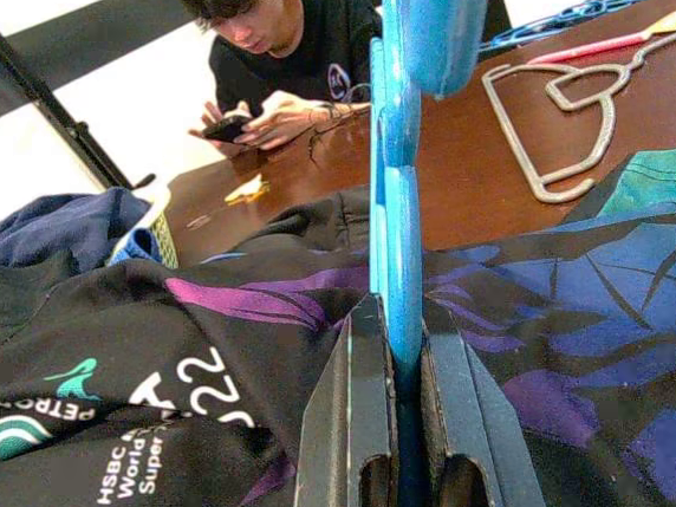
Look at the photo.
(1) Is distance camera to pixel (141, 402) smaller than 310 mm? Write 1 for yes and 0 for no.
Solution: 1
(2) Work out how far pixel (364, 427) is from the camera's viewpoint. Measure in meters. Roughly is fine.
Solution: About 0.07 m.
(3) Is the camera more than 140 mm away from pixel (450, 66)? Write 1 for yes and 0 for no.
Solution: 0
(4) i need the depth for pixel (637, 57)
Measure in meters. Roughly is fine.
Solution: About 0.45 m.
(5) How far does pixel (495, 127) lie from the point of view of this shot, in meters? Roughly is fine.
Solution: About 0.48 m.
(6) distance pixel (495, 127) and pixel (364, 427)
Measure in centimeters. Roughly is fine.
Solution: About 47 cm.
